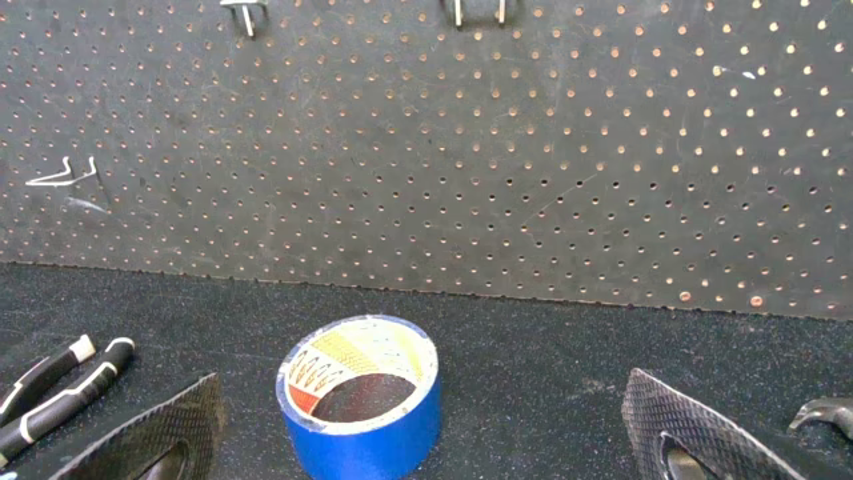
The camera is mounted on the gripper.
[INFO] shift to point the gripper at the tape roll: Left by 50 millimeters, down by 153 millimeters.
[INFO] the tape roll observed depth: 302 millimeters.
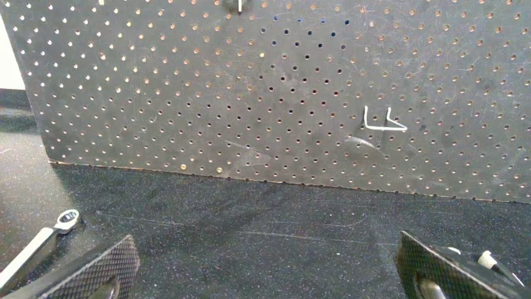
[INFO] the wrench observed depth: 308 millimeters.
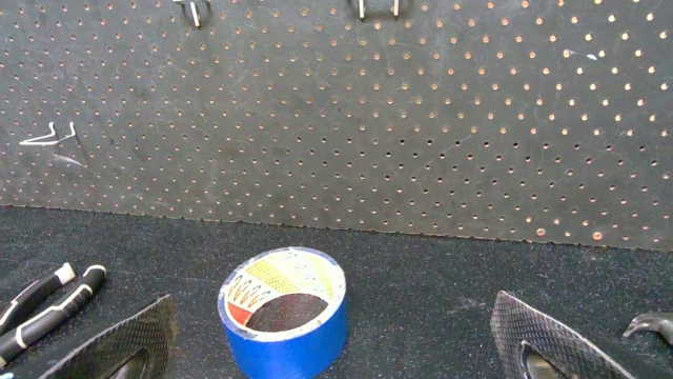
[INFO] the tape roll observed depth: 303 millimeters.
